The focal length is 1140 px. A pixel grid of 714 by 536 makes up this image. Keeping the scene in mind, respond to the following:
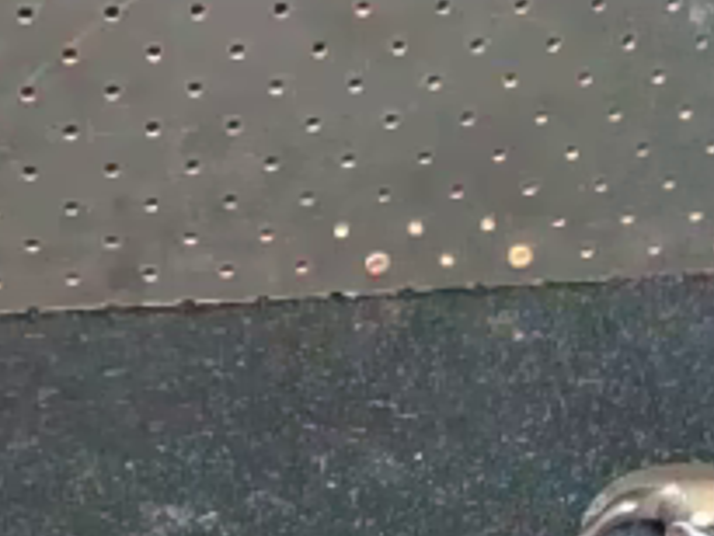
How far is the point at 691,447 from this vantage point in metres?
0.361

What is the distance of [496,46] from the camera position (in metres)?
0.370

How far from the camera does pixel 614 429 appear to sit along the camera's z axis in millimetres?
363

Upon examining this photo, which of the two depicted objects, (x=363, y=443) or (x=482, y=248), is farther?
(x=482, y=248)

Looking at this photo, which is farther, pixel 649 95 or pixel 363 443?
pixel 649 95

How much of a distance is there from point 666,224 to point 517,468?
12.6cm

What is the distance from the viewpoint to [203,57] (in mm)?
345

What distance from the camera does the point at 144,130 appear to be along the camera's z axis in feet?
1.155

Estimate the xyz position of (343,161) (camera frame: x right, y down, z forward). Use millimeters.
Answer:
(-6, -35, 377)

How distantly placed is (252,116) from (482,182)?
84 millimetres

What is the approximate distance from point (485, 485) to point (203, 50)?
151 millimetres

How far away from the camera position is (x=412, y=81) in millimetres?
369

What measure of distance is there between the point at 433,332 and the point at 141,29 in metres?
0.142

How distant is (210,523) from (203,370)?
0.065 metres

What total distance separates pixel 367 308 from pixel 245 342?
0.048m

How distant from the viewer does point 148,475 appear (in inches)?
12.60

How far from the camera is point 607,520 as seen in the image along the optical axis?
1.059ft

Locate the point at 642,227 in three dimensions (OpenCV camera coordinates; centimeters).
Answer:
(9.7, -1.5, 42.4)

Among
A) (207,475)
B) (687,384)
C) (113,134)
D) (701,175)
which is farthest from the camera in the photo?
(701,175)

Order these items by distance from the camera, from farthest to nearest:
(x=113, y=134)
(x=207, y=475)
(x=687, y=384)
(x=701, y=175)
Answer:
(x=701, y=175), (x=687, y=384), (x=113, y=134), (x=207, y=475)

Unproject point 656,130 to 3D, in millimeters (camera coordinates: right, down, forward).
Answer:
(98, -47, 403)

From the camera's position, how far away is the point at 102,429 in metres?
0.333

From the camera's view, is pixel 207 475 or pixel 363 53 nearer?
pixel 207 475
